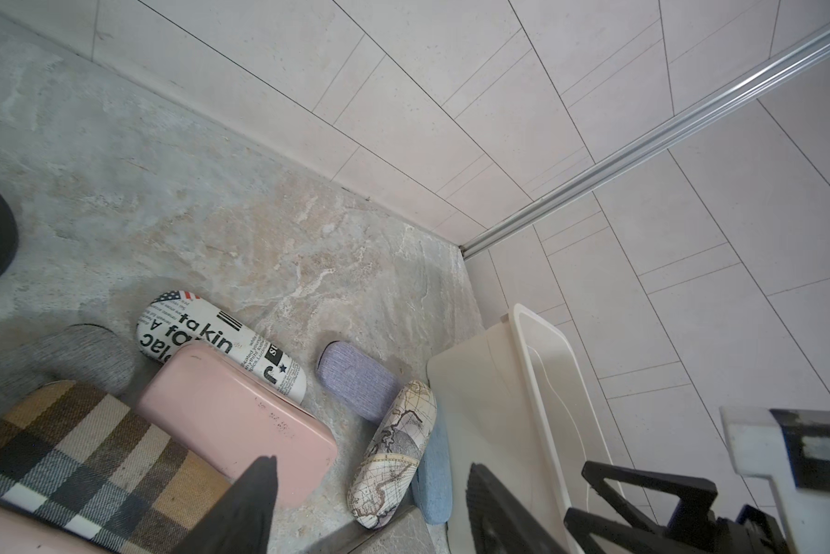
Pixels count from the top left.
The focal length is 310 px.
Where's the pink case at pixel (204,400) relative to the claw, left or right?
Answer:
left
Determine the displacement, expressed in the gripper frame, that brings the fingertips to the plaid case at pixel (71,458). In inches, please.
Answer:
left: 6.6, down: 2.6 and forward: 2.0
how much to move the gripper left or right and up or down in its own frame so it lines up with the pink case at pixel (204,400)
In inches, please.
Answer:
left: 5.1 and down: 3.4
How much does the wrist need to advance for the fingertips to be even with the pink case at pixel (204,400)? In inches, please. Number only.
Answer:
4.4
